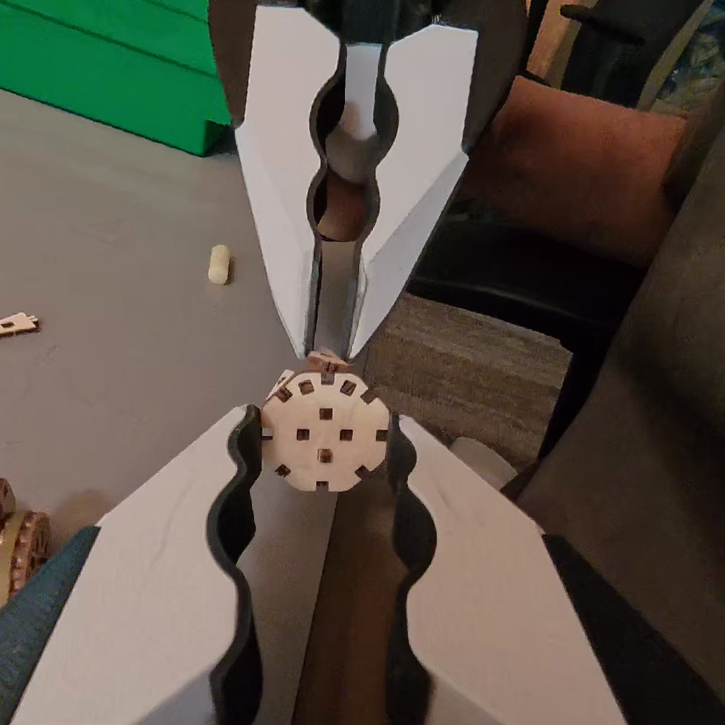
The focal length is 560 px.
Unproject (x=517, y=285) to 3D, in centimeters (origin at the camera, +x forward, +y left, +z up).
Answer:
(34.2, -8.7, 3.9)

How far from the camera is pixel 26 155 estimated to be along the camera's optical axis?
1.125 feet

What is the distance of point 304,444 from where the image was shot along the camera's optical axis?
139 mm

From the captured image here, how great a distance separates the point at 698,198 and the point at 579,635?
217 mm

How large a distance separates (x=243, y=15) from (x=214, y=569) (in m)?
0.16

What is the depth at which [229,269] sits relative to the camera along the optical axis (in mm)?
313

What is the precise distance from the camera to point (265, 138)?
0.16 metres

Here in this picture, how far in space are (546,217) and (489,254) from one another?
0.04 m

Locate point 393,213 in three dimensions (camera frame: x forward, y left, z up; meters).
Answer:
(0.157, -0.007, 0.036)

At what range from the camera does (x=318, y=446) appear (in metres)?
0.14

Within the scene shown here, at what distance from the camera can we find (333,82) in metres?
0.17

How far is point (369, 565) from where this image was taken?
192 mm

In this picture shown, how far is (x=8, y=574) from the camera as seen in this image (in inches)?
4.72

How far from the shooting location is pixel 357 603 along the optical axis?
17.8 cm

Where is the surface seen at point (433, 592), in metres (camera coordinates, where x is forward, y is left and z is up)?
(0.077, -0.010, -0.034)
